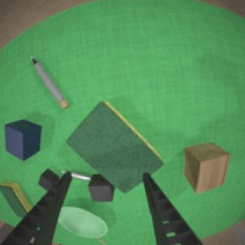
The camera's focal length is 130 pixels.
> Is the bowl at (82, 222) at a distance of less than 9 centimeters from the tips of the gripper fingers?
no
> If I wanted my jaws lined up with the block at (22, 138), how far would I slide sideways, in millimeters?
left: 99
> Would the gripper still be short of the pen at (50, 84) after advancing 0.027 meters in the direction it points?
yes
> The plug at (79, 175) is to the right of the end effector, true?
no
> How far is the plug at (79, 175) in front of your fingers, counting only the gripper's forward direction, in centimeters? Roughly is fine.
3
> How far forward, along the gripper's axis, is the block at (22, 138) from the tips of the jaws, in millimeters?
16
